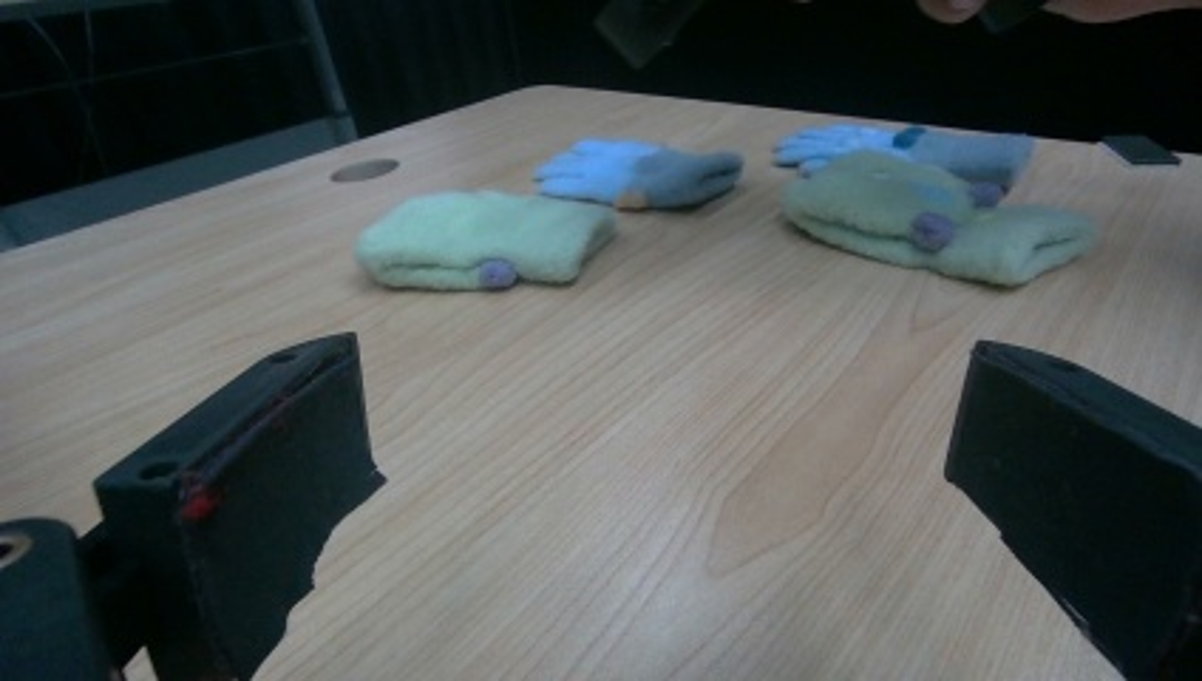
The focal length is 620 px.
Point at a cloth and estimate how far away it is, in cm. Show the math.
Pixel: (625, 174)
Endpoints: (537, 174), (738, 174)
Size in the image = 738 - 537 = 201 px
Real size ≈ 12.5 cm
Depth = focal length × real size / size in the image = 620 × 12.5 / 201 = 38.6 cm
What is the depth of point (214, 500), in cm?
6.2
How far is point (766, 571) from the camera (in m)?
0.15
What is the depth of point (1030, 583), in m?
0.14
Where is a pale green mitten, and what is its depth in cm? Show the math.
Pixel: (457, 239)
Endpoints: (361, 239), (610, 239)
Size in the image = 610 - 361 = 249 px
Real size ≈ 11.6 cm
Depth = focal length × real size / size in the image = 620 × 11.6 / 249 = 28.9 cm
